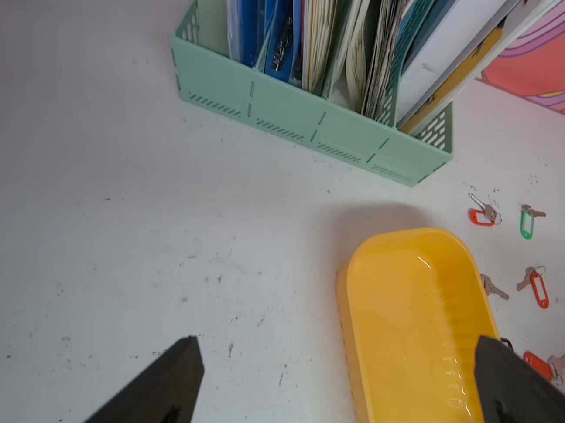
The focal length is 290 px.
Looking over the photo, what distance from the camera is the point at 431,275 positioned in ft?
1.162

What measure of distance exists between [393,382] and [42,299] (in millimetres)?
337

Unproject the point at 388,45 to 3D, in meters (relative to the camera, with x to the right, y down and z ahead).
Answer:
(0.104, -0.153, 0.264)

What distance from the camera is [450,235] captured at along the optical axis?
306 mm

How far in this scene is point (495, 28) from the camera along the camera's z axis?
9.47 inches

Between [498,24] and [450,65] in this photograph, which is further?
[450,65]

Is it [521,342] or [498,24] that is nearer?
[498,24]

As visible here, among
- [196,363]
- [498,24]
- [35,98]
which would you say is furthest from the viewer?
[35,98]

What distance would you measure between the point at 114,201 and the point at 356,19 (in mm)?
290

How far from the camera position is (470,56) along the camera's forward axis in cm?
27.0

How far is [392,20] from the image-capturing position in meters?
0.242

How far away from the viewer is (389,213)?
37.5 cm

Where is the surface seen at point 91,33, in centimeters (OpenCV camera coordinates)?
(-21.9, -19.7, 37.6)

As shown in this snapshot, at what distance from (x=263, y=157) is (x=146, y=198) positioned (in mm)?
129

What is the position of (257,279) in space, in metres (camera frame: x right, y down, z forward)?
(-0.023, 0.066, 0.324)

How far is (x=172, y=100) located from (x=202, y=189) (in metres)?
0.111

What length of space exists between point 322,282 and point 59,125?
12.28 inches

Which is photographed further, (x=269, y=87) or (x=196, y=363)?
(x=269, y=87)

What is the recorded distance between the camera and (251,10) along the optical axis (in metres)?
0.297

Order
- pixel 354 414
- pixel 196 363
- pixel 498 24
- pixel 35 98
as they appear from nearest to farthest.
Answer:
pixel 196 363
pixel 498 24
pixel 354 414
pixel 35 98

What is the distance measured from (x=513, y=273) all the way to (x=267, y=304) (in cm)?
35.9

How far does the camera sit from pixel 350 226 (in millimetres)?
360

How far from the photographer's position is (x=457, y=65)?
0.288 metres
